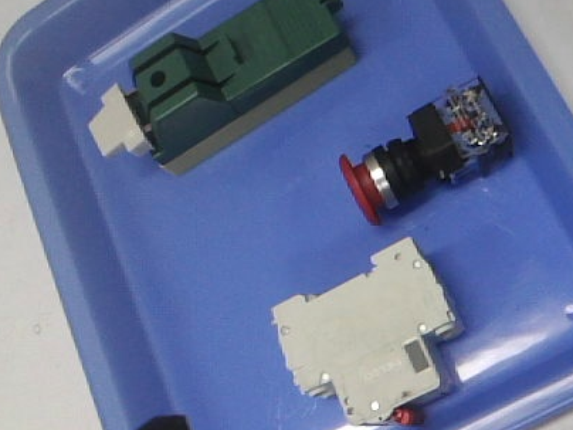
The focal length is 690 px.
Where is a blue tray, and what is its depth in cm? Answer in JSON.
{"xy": [175, 267], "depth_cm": 37.4}
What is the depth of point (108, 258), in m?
0.380
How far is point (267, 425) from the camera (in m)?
0.344
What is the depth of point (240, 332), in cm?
35.7
